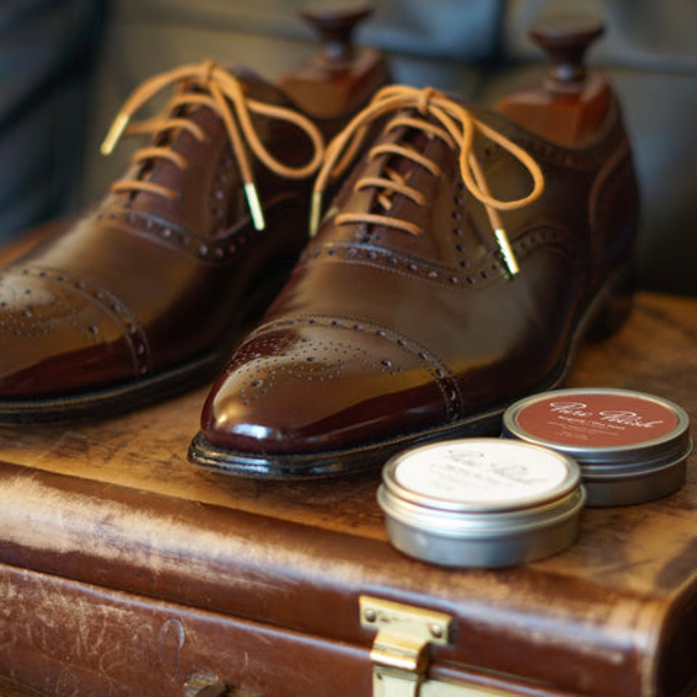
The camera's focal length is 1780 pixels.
the polish tin with red label at (610, 440) camera distance: 0.652 metres
measured depth of the tin lid at (478, 477): 0.624 metres
distance camera to the surface at (646, 450): 0.644 metres
the brown leather oxford shoe at (430, 288) camera distance: 0.723 metres
camera-to-round polish tin at (481, 503) distance: 0.602 metres
est. distance the round polish tin at (481, 503) to the brown leather oxford shoe at (430, 288): 0.144 metres
the surface at (208, 350) depth value: 0.804 metres
